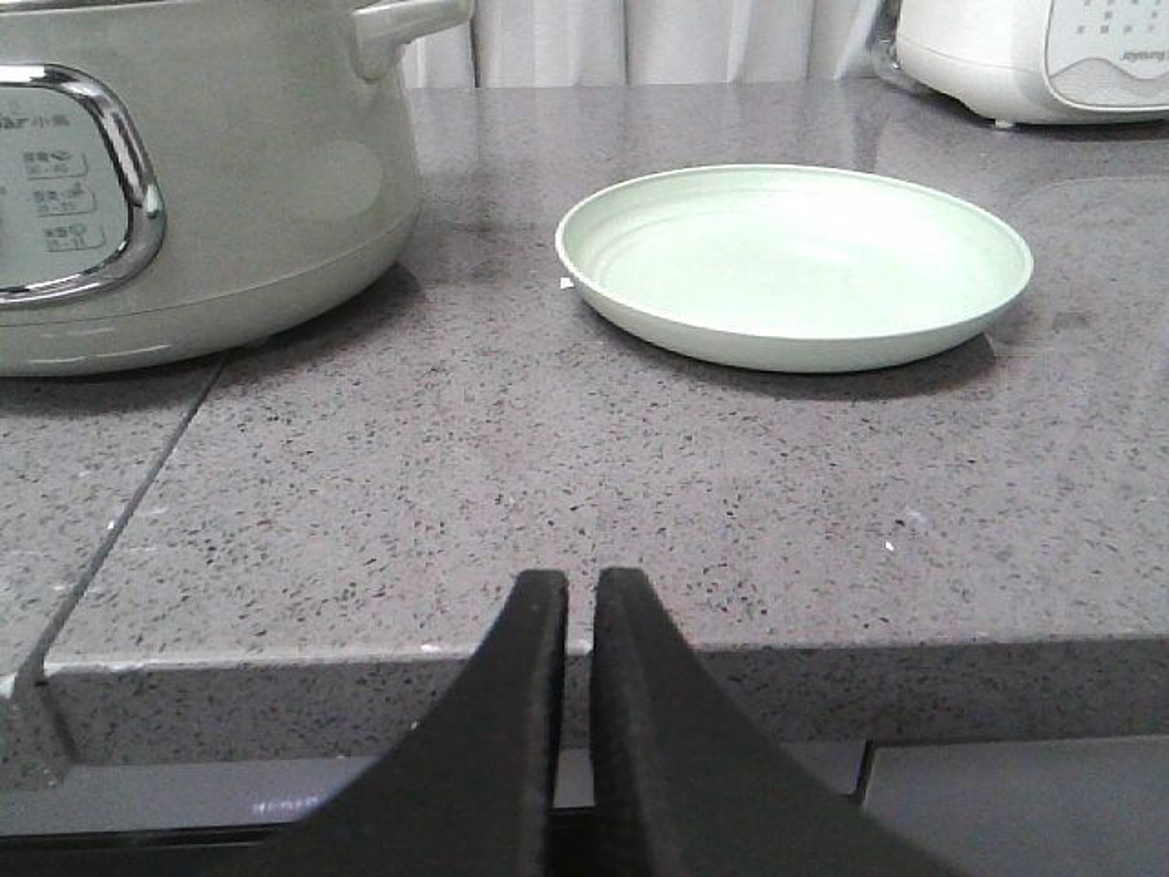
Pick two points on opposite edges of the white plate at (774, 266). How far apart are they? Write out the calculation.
True size ≈ 18.4 cm
Opposite edges: (560, 254), (1027, 282)
Size in the image = √((1027 − 560)² + (282 − 254)²) = 468 px
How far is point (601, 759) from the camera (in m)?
0.097
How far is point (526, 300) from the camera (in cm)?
40.7
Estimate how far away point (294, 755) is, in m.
0.247
